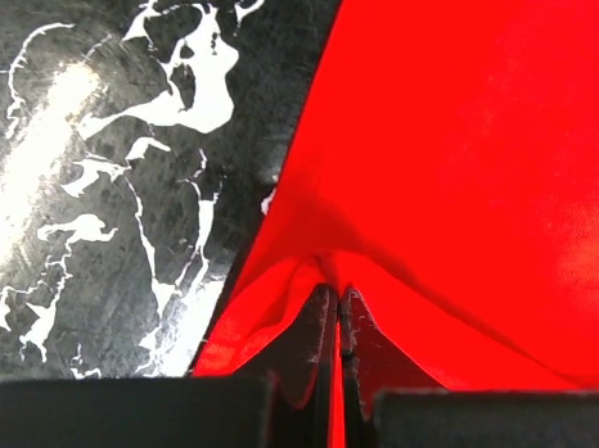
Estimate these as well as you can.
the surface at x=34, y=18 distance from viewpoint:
16 centimeters.
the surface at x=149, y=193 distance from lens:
18 centimeters.
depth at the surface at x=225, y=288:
19 centimeters.
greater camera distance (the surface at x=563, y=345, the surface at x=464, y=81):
The surface at x=563, y=345.
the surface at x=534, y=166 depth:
20 centimeters.
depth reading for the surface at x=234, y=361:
19 centimeters.
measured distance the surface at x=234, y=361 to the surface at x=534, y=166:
15 centimeters.
